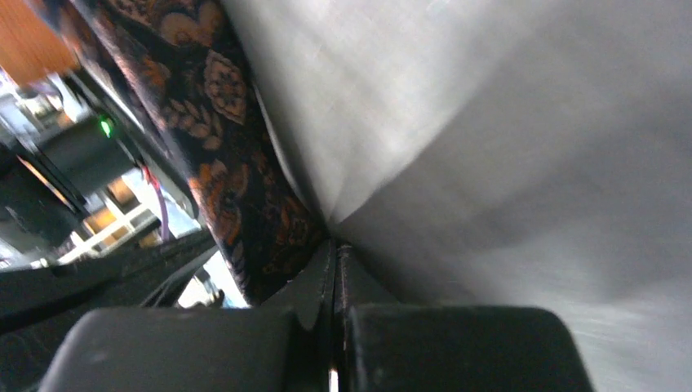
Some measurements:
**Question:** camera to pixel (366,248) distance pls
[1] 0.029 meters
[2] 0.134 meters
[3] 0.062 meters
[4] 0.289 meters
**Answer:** [2] 0.134 meters

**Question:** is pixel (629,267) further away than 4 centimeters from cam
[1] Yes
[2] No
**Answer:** [1] Yes

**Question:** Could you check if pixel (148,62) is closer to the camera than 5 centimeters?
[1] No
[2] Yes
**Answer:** [1] No

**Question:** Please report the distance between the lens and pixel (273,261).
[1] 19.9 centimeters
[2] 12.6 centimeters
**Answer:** [2] 12.6 centimeters

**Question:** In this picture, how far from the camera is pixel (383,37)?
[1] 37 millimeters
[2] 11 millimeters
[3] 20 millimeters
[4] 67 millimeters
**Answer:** [4] 67 millimeters

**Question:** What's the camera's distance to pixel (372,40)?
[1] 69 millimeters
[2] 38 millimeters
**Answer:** [1] 69 millimeters

